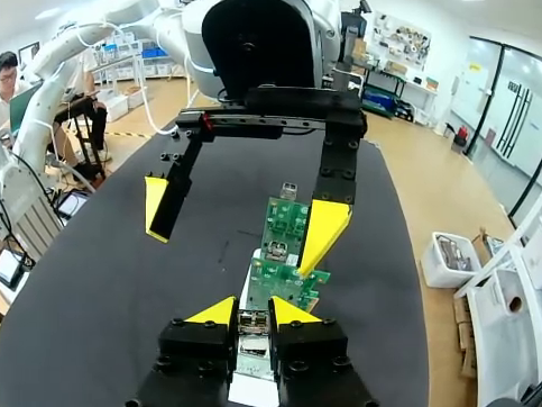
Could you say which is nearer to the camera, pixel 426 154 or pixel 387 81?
pixel 426 154

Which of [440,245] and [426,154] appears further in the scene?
[426,154]

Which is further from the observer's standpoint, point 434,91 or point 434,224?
point 434,91

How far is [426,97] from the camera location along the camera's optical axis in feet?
10.372

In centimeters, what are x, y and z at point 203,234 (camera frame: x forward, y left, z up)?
(37.9, 11.1, -5.1)

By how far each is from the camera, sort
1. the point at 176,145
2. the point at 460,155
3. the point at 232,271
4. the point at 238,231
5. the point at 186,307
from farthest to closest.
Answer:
the point at 460,155 > the point at 238,231 > the point at 232,271 > the point at 186,307 > the point at 176,145

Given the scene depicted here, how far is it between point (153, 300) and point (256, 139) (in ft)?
1.590

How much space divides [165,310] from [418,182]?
2.322m

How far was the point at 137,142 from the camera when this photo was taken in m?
2.025

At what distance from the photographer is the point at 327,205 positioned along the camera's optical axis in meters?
0.110

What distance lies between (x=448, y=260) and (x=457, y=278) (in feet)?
0.472

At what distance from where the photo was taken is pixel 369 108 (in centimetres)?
317.8

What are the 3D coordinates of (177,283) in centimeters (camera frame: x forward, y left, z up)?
(30.7, 13.3, -11.4)

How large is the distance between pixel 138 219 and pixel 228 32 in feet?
1.215

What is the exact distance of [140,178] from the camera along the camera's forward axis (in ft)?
1.533

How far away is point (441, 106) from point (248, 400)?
4724 mm

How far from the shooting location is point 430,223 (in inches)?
61.84

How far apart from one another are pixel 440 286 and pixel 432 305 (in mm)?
162

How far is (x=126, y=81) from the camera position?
336.5 centimetres

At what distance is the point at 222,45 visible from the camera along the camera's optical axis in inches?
4.73

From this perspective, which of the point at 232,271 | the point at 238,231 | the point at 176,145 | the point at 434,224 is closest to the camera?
the point at 176,145

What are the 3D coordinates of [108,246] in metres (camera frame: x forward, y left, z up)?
(0.330, 0.276, -0.071)

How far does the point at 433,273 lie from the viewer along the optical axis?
1157mm
